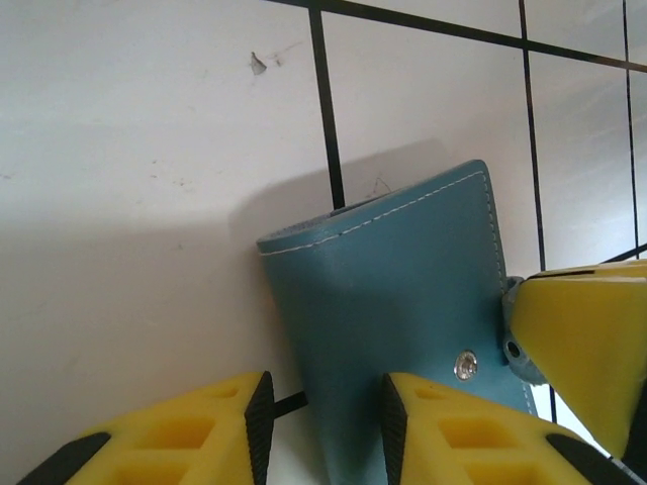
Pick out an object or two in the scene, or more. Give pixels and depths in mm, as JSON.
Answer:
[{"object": "snap", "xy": [465, 365], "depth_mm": 111}]

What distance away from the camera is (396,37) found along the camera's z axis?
11.8 centimetres

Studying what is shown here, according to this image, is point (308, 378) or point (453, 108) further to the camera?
point (453, 108)

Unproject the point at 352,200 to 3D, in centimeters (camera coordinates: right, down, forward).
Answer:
(0.8, -1.2, 11.0)

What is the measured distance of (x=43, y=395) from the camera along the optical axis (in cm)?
7.1

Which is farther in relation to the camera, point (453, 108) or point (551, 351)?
point (453, 108)

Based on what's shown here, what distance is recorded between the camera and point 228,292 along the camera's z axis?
90 millimetres

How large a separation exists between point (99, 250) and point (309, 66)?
0.217 feet

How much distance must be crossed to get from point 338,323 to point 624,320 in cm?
5.5

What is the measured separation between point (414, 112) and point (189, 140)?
70 mm

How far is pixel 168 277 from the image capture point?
83 millimetres

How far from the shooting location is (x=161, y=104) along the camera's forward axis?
0.082m

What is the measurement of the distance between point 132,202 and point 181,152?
0.015 meters

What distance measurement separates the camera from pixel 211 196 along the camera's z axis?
8.8 cm

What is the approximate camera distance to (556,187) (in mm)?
170

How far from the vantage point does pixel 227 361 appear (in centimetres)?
9.0

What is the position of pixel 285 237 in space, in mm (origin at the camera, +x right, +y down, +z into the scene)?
(-8, -1, 84)

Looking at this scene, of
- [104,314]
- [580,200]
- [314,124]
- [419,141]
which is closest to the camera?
[104,314]
